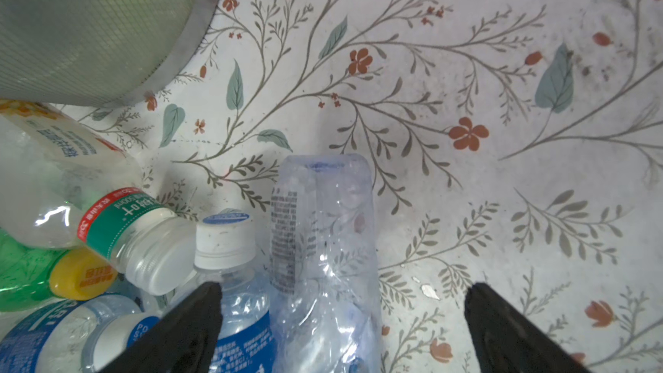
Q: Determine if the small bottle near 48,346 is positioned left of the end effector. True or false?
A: true
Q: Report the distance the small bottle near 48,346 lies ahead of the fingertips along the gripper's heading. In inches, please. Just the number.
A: 1.0
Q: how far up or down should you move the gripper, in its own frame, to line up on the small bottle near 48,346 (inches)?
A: 2.9 down
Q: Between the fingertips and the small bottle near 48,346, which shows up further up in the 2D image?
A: the fingertips
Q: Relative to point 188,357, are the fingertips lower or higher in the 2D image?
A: higher
